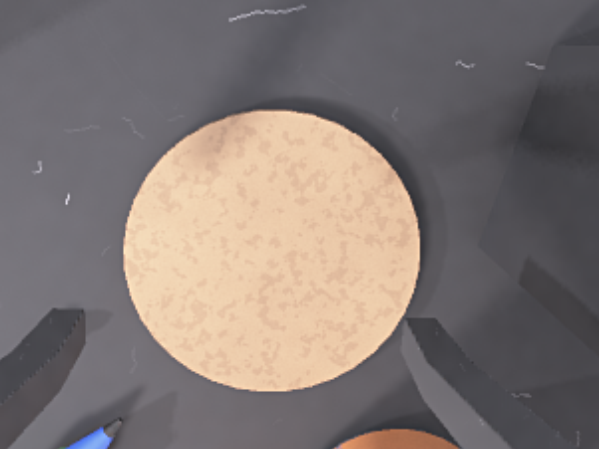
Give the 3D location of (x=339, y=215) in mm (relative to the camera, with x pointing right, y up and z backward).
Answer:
(12, 3, -191)

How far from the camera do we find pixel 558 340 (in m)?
0.214

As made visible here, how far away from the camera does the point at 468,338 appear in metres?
0.212

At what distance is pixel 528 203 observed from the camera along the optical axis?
6.97 inches

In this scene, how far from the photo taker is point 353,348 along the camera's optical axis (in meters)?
0.205

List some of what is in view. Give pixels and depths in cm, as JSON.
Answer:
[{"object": "coaster", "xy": [271, 251], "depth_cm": 19.3}]

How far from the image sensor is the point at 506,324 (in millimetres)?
211

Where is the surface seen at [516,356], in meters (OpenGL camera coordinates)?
(0.071, -0.043, -0.215)

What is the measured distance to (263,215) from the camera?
190 mm

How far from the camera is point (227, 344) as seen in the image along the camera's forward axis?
201mm

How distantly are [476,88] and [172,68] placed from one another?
9.0 centimetres

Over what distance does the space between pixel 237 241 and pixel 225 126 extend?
0.117 ft

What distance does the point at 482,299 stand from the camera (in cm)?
20.8
